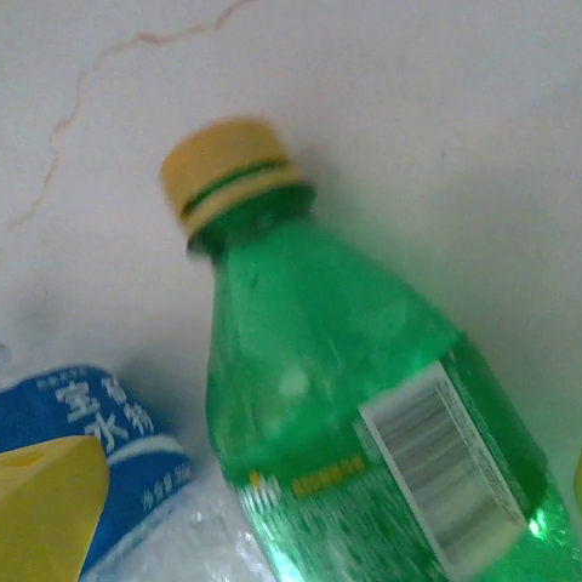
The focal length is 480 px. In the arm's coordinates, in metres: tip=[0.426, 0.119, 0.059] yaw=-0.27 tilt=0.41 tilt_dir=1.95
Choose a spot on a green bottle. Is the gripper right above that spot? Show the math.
Green bottle: pixel (361, 412)
Spot straight below the gripper: (341, 461)
Gap right in the picture ≈ 0.008 m
Gap up in the picture ≈ 0.018 m
Picture right, in the arm's axes = (cos(yaw), sin(yaw)) = (cos(-0.27), sin(-0.27)) = (0.964, -0.267)
Picture up, in the arm's axes = (-sin(yaw), cos(yaw)) = (0.267, 0.964)
Move = gap right × picture right + gap up × picture up = 0.008 × (0.964, -0.267) + 0.018 × (0.267, 0.964) = (0.013, 0.015) m
Goal = tip + move = (0.426, 0.119) + (0.013, 0.015) = (0.439, 0.134) m
Length of the move = √(0.013² + 0.015²) = 0.01985 m
Lined up (within 0.02 m)? 0.01985 < 0.02, so yes
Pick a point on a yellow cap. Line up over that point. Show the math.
Yellow cap: pixel (228, 170)
Spot straight below the gripper: (341, 461)
Gap right in the picture ≈ -0.026 m
Gap up in the picture ≈ 0.058 m
Picture right, in the arm's axes = (cos(yaw), sin(yaw)) = (cos(-0.27), sin(-0.27)) = (0.964, -0.267)
Picture up, in the arm's axes = (-sin(yaw), cos(yaw)) = (0.267, 0.964)
Move = gap right × picture right + gap up × picture up = -0.026 × (0.964, -0.267) + 0.058 × (0.267, 0.964) = (-0.010, 0.063) m
Goal = tip + move = (0.426, 0.119) + (-0.010, 0.063) = (0.416, 0.182) m
Length of the move = √((-0.010)² + 0.063²) = 0.064 m
Lined up to begin with (within 0.02 m)? 0.064 ≥ 0.02, so no
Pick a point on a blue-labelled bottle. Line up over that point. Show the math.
Blue-labelled bottle: pixel (83, 412)
Spot straight below the gripper: (341, 461)
Gap right in the picture ≈ -0.070 m
Gap up in the picture ≈ -0.001 m
Picture right, in the arm's axes = (cos(yaw), sin(yaw)) = (cos(-0.27), sin(-0.27)) = (0.964, -0.267)
Picture up, in the arm's axes = (-sin(yaw), cos(yaw)) = (0.267, 0.964)
Move = gap right × picture right + gap up × picture up = -0.070 × (0.964, -0.267) + (-0.001) × (0.267, 0.964) = (-0.068, 0.018) m
Goal = tip + move = (0.426, 0.119) + (-0.068, 0.018) = (0.358, 0.137) m
Length of the move = √((-0.068)² + 0.018²) = 0.070 m
Lined up to begin with (within 0.02 m)? 0.070 ≥ 0.02, so no
